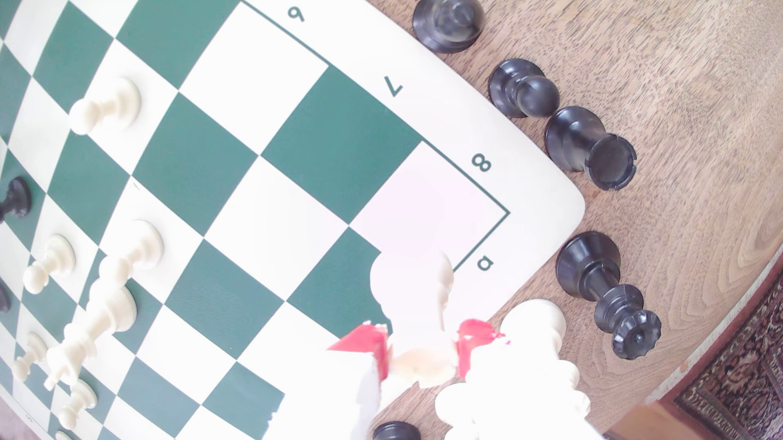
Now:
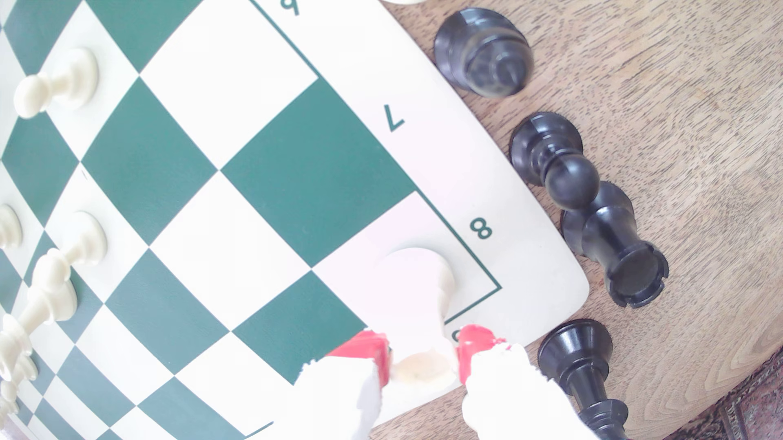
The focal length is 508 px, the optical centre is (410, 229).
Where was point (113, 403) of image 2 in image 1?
[177, 408]
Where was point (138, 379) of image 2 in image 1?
[201, 374]
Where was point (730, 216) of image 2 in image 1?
[692, 119]
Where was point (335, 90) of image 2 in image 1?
[344, 73]
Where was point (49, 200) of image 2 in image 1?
[102, 218]
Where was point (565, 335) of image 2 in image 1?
[574, 247]
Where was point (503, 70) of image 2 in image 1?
[459, 14]
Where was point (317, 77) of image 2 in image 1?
[328, 65]
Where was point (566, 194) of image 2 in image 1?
[533, 104]
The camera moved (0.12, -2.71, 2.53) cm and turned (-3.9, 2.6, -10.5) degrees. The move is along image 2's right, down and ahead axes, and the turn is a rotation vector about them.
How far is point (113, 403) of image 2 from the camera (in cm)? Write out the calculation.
Same point in image 1: (177, 408)
Lens distortion: too large to triangulate
Depth by eye ≈ 16.6 cm
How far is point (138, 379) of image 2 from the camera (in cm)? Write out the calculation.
Same point in image 1: (201, 374)
Lens distortion: too large to triangulate
Depth by eye ≈ 15.7 cm
